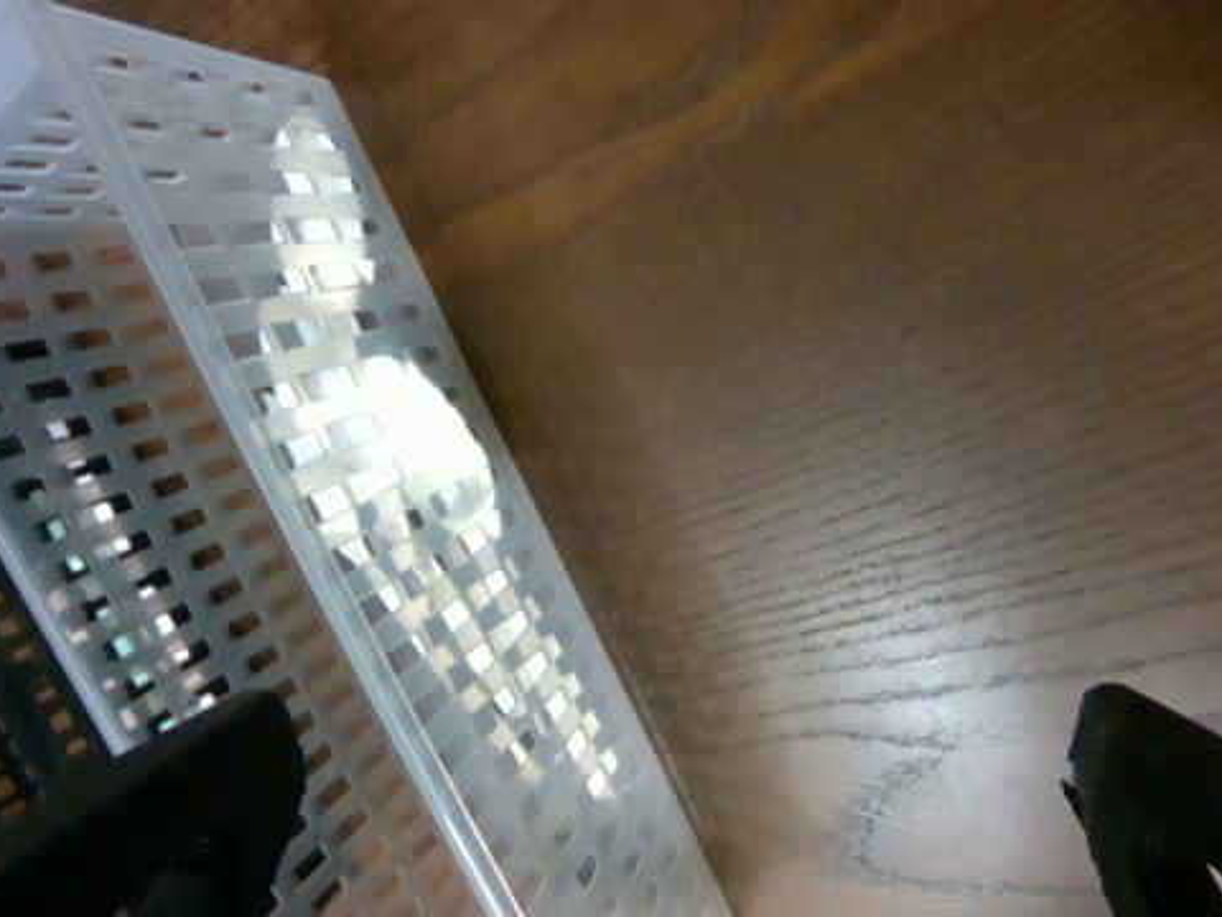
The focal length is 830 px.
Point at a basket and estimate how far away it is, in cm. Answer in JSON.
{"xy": [176, 429], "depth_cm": 28.3}
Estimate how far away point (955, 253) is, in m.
0.198
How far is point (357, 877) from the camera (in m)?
0.287
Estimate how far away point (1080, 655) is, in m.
0.215
